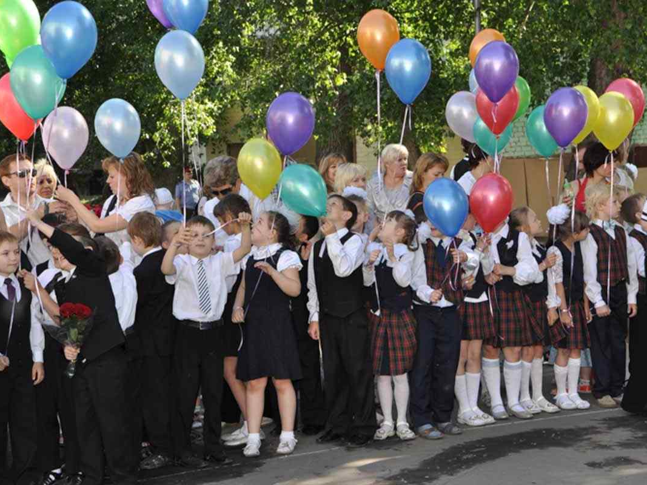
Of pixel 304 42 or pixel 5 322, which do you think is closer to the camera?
pixel 5 322

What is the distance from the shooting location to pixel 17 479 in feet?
19.7

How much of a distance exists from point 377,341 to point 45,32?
2.87m

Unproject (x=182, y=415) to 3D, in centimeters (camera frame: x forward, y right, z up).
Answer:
(637, -88, -108)

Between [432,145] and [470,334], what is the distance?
31.5 feet

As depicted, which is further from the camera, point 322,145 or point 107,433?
point 322,145

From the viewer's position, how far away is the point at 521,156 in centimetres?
2335

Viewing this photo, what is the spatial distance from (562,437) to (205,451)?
2287mm

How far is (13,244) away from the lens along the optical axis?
5.86 meters

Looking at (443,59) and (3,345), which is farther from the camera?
(443,59)

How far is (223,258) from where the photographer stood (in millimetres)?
6534

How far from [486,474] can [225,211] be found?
243cm

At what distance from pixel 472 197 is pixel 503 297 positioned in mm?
926

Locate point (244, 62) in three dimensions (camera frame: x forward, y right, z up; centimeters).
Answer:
(1885, -147, 333)

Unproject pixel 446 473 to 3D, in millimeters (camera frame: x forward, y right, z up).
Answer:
(5837, 706, -1327)

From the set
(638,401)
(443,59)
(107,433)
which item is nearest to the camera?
(107,433)

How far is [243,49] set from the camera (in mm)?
18194

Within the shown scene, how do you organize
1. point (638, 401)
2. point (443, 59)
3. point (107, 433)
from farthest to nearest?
1. point (443, 59)
2. point (638, 401)
3. point (107, 433)

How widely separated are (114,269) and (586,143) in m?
4.83

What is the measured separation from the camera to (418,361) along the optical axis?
684 centimetres

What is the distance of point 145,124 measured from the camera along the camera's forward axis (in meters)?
19.5

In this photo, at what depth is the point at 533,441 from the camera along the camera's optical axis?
647 cm

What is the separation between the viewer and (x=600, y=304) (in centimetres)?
750
